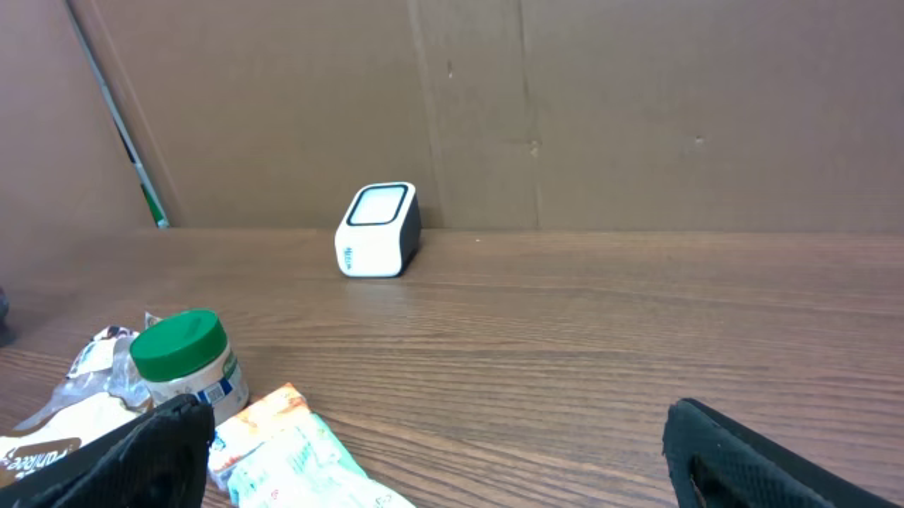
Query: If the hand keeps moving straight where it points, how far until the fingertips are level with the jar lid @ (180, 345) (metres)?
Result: 0.210 m
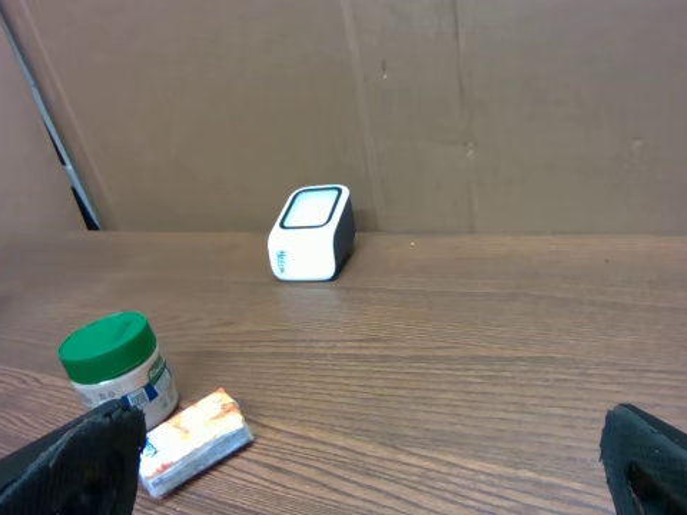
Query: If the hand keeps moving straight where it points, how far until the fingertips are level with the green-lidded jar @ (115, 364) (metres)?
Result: 0.205 m
